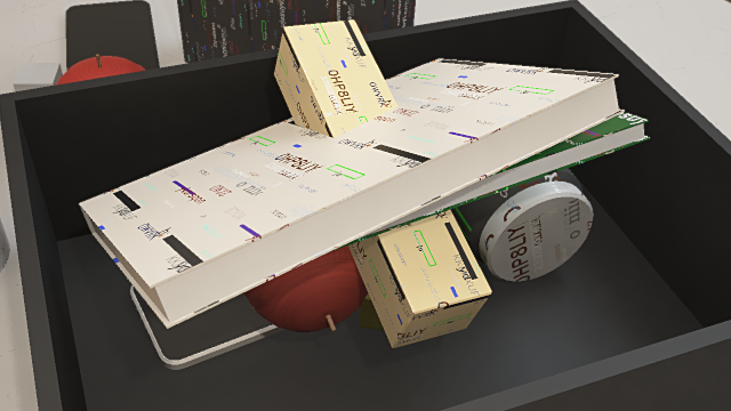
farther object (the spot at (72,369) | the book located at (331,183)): The spot at (72,369).
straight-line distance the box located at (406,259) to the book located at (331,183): 6 centimetres.
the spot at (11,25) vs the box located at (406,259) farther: The spot at (11,25).
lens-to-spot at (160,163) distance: 57 centimetres.
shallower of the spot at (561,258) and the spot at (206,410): The spot at (206,410).
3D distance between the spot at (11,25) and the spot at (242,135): 34 centimetres.
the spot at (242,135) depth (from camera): 58 centimetres.
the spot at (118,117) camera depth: 54 centimetres.
